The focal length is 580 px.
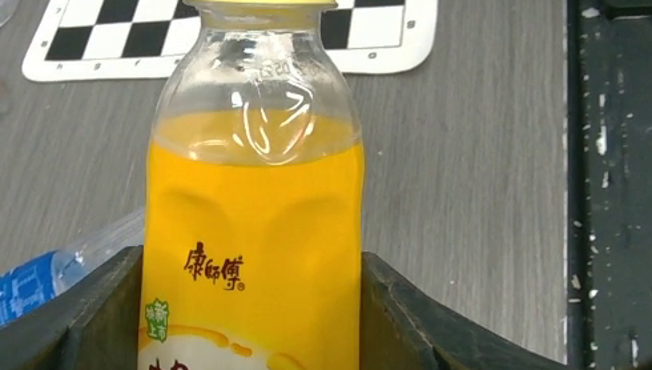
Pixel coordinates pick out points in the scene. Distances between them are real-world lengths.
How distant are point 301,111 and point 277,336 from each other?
45 millimetres

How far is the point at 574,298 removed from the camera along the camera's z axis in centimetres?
31.8

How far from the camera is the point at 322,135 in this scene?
0.378 ft

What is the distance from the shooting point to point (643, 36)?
376 mm

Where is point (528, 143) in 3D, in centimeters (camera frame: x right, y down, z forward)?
(11.9, -2.5, 36.0)

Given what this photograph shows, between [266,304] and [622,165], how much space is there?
29.2 cm

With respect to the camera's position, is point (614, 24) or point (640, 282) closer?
point (640, 282)

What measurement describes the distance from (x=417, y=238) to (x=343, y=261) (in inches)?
9.03

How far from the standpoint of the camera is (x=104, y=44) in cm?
46.2

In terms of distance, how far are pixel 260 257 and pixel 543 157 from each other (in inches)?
11.05

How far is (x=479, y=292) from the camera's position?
326 millimetres

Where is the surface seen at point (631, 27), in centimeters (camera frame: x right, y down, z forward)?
(18.7, -9.8, 38.1)

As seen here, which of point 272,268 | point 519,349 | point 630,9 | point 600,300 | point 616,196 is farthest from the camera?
point 630,9

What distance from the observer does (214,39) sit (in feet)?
0.370

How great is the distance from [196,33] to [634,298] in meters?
0.341

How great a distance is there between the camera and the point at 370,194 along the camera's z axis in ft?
1.191

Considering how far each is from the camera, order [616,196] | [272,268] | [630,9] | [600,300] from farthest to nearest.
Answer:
1. [630,9]
2. [616,196]
3. [600,300]
4. [272,268]

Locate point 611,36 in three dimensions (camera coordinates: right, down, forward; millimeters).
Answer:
(176, -92, 380)

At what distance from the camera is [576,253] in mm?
329

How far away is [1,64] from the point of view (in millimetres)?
477

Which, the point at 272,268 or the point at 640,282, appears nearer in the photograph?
the point at 272,268

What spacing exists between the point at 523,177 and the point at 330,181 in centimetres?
26.0

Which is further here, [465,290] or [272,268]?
[465,290]
